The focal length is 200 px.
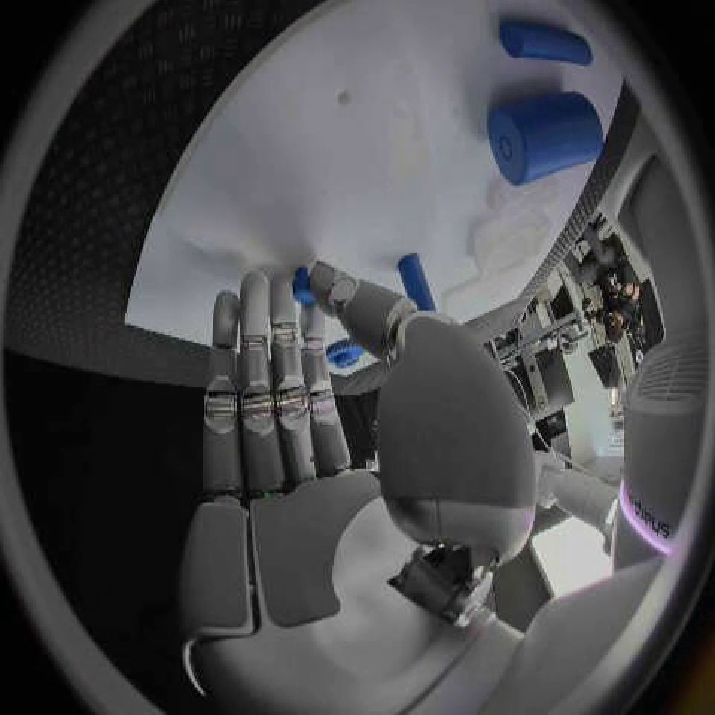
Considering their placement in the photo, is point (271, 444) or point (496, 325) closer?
point (271, 444)

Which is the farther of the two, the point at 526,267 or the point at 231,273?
the point at 526,267

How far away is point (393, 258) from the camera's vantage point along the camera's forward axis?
0.131 m

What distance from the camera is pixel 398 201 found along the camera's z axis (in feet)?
0.309

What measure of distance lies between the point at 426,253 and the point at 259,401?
0.466ft

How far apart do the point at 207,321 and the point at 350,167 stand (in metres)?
0.146

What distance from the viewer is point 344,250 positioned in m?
0.115

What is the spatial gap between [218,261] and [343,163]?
0.265 feet

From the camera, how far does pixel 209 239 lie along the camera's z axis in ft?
0.265

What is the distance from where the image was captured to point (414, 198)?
0.095 m

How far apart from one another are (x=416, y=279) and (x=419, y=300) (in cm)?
1.2

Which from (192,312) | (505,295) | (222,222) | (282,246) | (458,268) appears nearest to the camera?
(222,222)

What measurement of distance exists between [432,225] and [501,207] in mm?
62

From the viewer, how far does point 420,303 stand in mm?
121

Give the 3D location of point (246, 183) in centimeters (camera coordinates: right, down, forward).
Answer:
(-4.5, -5.8, 6.5)

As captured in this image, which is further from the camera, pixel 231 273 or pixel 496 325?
pixel 496 325

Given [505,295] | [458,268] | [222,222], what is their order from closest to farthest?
[222,222] < [458,268] < [505,295]

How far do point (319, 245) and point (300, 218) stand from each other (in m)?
0.020

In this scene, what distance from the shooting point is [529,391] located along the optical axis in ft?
3.152

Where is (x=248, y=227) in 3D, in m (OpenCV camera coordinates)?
(-0.052, -0.051, 0.083)

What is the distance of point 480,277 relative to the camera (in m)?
0.194

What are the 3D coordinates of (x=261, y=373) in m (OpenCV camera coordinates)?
(-0.042, 0.006, 0.087)

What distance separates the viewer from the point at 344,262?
124mm
